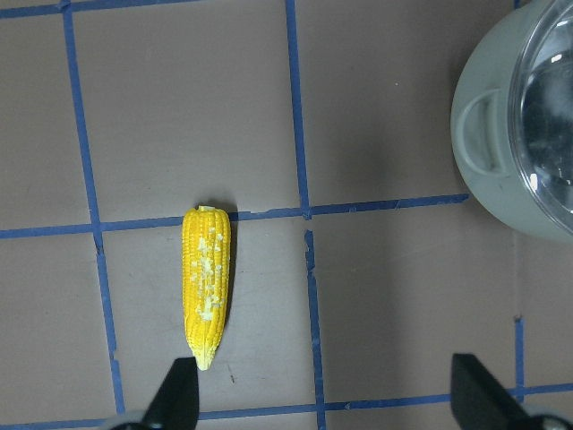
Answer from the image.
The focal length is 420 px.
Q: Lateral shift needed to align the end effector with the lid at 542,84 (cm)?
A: It comes to 23.7 centimetres right.
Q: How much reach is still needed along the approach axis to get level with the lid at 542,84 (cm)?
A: Something like 27.2 centimetres.
